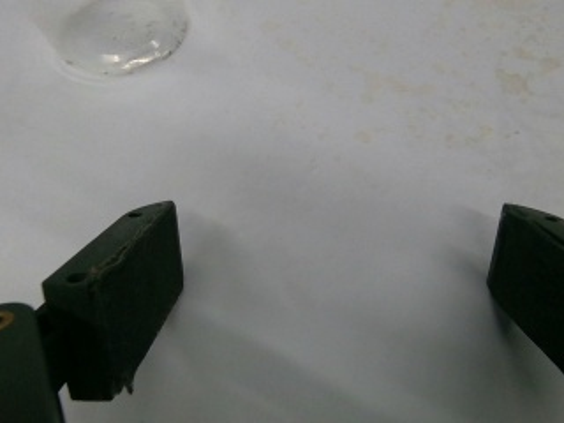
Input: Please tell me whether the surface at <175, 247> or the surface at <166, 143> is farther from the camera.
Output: surface at <166, 143>
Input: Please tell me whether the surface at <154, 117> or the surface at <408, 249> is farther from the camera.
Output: surface at <154, 117>
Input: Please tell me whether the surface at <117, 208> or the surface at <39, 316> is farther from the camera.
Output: surface at <117, 208>
